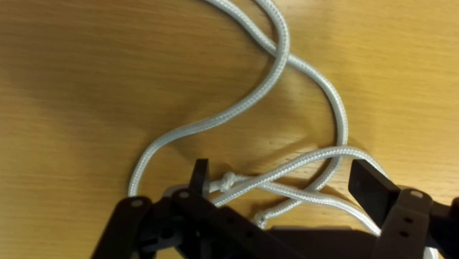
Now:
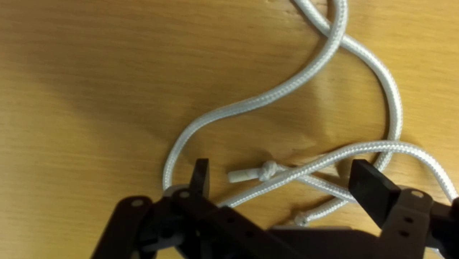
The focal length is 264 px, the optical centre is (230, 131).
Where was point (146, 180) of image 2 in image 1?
[112, 199]
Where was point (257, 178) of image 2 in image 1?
[218, 190]
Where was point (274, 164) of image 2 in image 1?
[232, 175]
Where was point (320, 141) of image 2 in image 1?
[275, 151]
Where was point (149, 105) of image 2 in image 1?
[108, 127]
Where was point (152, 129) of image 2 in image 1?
[114, 150]
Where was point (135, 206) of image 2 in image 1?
on the gripper
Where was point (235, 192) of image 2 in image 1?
hidden
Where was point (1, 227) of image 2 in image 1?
out of view
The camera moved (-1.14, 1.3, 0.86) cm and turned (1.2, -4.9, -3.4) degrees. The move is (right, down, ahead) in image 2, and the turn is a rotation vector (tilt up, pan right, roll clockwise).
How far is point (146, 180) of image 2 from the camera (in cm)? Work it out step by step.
Same point in image 1: (112, 199)
Lens distortion: small
With the camera's turn undone = (112, 199) rotated by (-1.2, 4.9, 3.4) degrees = (134, 196)
Parallax in y = 196 − 180 = 16 px
Pixels from centre = 196 − 131 = 65 px
Depth = (focal length × move down − pixels from centre × move ahead) ÷ parallax = (264 × 1.3 − 65 × 0.86) ÷ 16 = (343.2 − 55.9) ÷ 16 = 287.3 ÷ 16 = 18.0 cm
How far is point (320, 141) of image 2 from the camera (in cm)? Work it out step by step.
Same point in image 1: (275, 151)
Lens distortion: small
With the camera's turn undone = (275, 151) rotated by (-1.2, 4.9, 3.4) degrees = (297, 160)
Parallax in x = 297 − 320 = -23 px
Pixels from centre = 297 − 230 = 67 px
Depth = (focal length × move right − pixels from centre × move ahead) ÷ parallax = (264 × (-1.14) − 67 × 0.86) ÷ (-23) = (-300.96 − 57.62) ÷ (-23) = -358.58 ÷ (-23) = 15.6 cm
